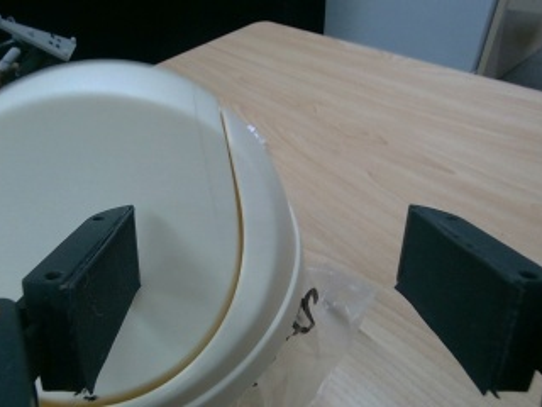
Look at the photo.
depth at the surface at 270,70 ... 55.2 centimeters.
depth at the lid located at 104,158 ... 10.6 centimeters.
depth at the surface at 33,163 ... 10.4 centimeters.
